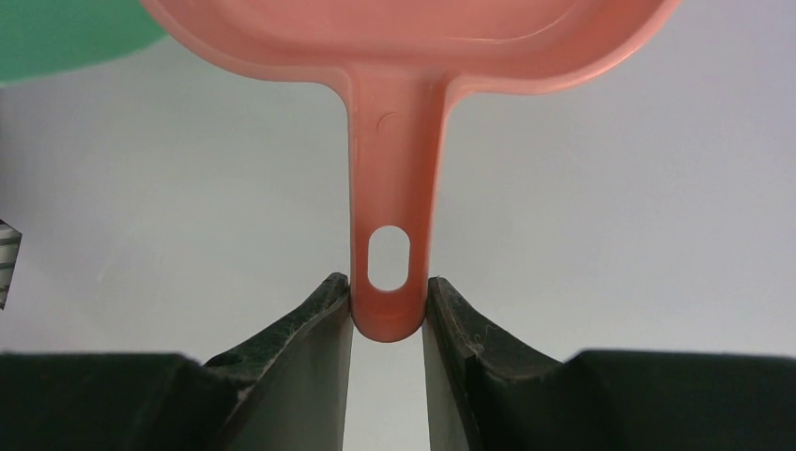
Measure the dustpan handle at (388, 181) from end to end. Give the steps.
Physical size ≈ 7.9 cm
Edge pixels: (371, 338), (400, 73)
Size in the image = √((400 - 371)² + (338 - 73)²) = 267 px
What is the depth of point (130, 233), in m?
0.33
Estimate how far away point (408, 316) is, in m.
0.13
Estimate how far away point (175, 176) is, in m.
0.29
